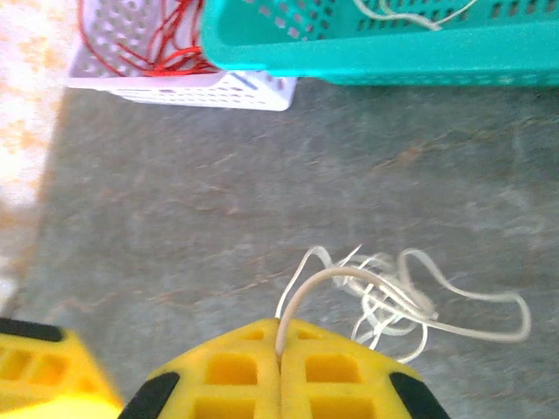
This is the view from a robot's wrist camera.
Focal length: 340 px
Seen from the camera, point (107, 101) lies at a depth of 47.0 centimetres.
From where the picture was taken, point (313, 37) is about 25.1 centimetres away.
The distance between the camera and point (210, 67) comes out to 34.1 centimetres.
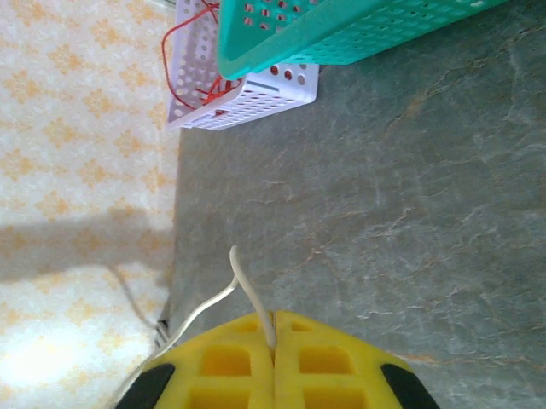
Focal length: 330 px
Seen from the camera, point (331, 250) lies at a depth of 29.0 centimetres.
From where the picture was taken, point (63, 290) is about 65.9 centimetres away.
The distance between the camera and point (282, 256) comes out to 35.2 centimetres.
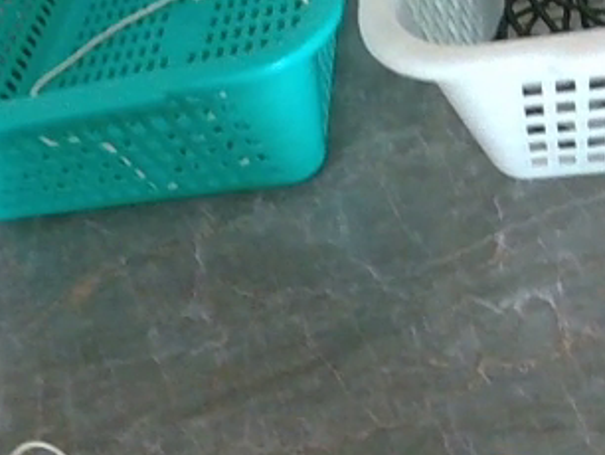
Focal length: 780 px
Seen from the camera, point (441, 287) lies at a depth of 31.6 centimetres.
From where the picture was taken, point (481, 246) is about 32.2 centimetres away.
The distance between the camera and point (584, 155) comes out to 30.3 centimetres.
